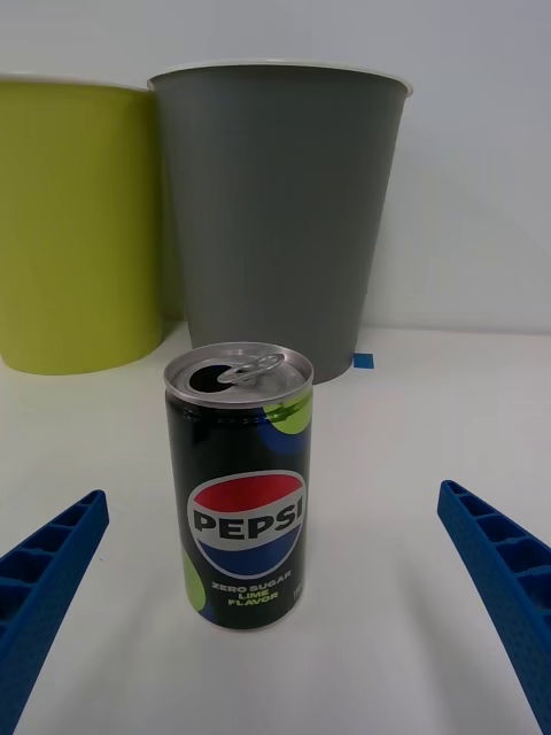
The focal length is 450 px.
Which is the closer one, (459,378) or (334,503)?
(334,503)

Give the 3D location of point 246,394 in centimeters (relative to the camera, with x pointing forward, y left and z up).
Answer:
(14.6, 0.8, -0.8)

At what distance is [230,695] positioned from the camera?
155 mm

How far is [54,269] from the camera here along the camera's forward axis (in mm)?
361

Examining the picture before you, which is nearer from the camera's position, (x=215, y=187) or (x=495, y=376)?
(x=215, y=187)

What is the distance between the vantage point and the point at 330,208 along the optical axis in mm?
320

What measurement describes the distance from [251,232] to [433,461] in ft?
0.65

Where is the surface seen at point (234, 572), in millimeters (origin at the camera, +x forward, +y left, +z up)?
(163, 13, -73)

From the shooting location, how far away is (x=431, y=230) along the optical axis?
1.595 ft

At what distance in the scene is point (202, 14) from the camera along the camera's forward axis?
16.74 inches

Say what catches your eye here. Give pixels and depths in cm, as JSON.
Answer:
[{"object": "black can", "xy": [240, 485], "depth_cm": 14.7}, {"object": "gray bin", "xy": [281, 211], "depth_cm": 31.4}]

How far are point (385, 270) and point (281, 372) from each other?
39.3 centimetres

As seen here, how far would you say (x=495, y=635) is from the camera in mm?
176

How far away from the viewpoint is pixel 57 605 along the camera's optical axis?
4.18 inches

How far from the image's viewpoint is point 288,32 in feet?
1.39

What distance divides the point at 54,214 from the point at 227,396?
0.28 m

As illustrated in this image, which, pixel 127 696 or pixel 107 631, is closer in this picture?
pixel 127 696

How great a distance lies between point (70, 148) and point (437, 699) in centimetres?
38.4
